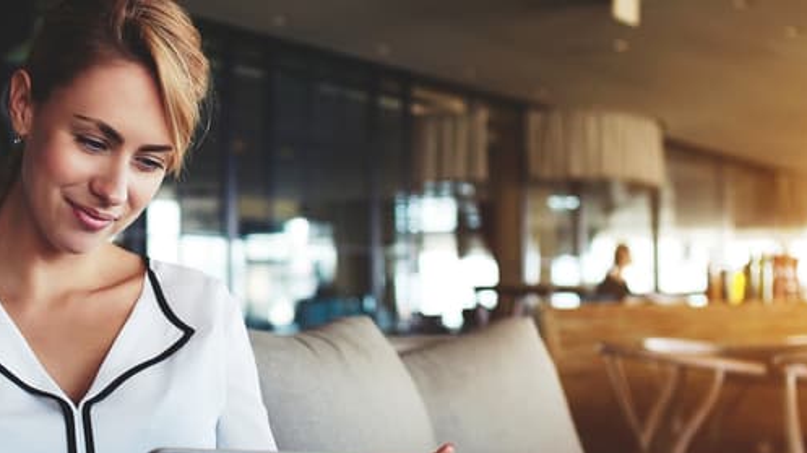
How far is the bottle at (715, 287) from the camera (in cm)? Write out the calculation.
Opposite edges: (715, 269), (715, 303)
True size: about 14.1 cm
Size in pixels = 303 - 269 = 34 px
Focal length: about 1180 px
Depth = focal length * true size / size in pixels = 1180 * 14.1 / 34 = 489.4 cm
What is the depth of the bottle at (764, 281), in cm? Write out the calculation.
Opposite edges: (763, 254), (763, 301)
True size: about 18.8 cm
Size in pixels = 301 - 254 = 47 px
Depth = focal length * true size / size in pixels = 1180 * 18.8 / 47 = 472.0 cm
